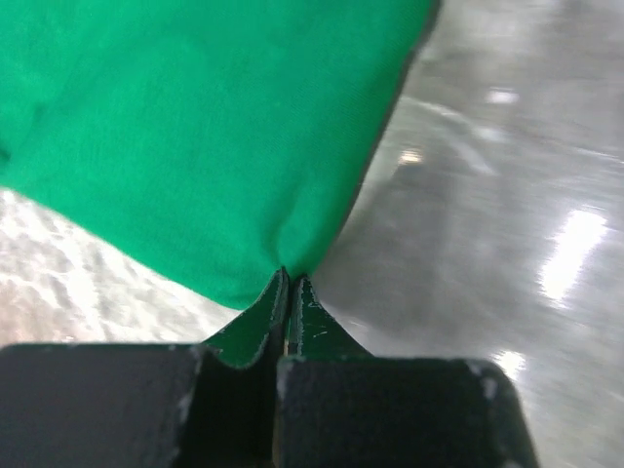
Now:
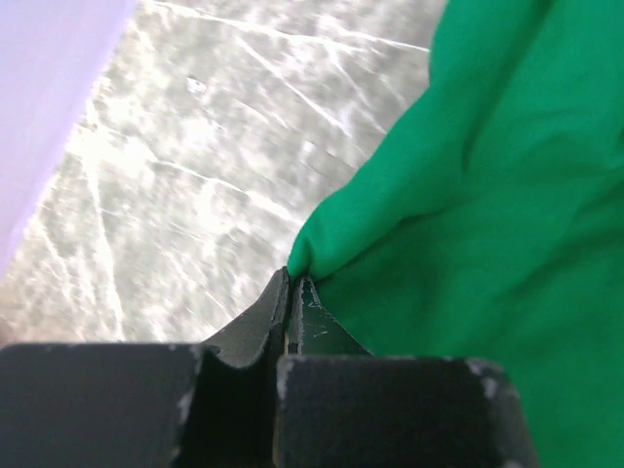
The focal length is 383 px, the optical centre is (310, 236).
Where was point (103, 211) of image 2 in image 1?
out of view
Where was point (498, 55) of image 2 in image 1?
out of view
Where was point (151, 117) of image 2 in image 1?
out of view
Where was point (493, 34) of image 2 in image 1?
out of view
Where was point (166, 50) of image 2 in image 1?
out of view
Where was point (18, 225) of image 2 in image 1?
out of view
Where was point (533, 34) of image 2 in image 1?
out of view
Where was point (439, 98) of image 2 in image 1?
out of view
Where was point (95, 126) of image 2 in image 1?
out of view
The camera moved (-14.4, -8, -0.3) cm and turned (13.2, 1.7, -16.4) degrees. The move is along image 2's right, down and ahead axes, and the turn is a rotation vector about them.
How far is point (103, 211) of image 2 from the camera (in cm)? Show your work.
In image 1: out of view, so can't triangulate
Depth ≈ 27.5 cm
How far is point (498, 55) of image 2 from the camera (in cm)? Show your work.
In image 1: out of view, so can't triangulate
Depth ≈ 15.9 cm
